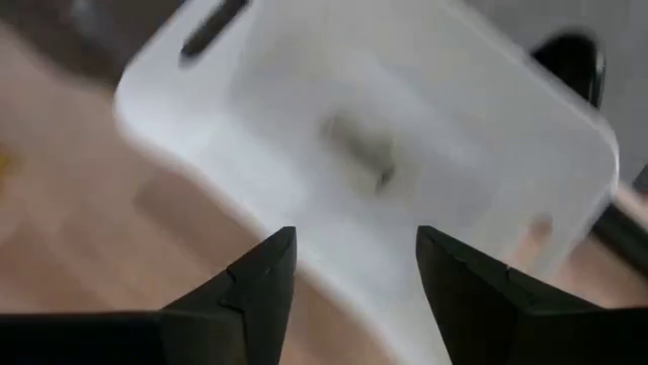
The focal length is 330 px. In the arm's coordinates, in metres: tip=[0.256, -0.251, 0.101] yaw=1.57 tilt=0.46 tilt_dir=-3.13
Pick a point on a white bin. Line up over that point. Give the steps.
White bin: at (401, 64)
Where the gripper would land: (349, 227)
Error right in the picture ≈ 0.034 m
Error up in the picture ≈ 0.107 m
Picture right, in the arm's axes = (cos(yaw), sin(yaw)) = (cos(1.57), sin(1.57)) = (0.001, 1.000)
Picture up, in the arm's axes = (-sin(yaw), cos(yaw)) = (-1.000, 0.001)
Move = error right × picture right + error up × picture up = 0.034 × (0.001, 1.000) + 0.107 × (-1.000, 0.001) = (-0.107, 0.034) m
Goal = tip + move = (0.256, -0.251) + (-0.107, 0.034) = (0.149, -0.217) m
Distance to move = √((-0.107)² + 0.034²) = 0.112 m
Lined up before the move (within 0.02 m)? 0.112 ≥ 0.02, so no
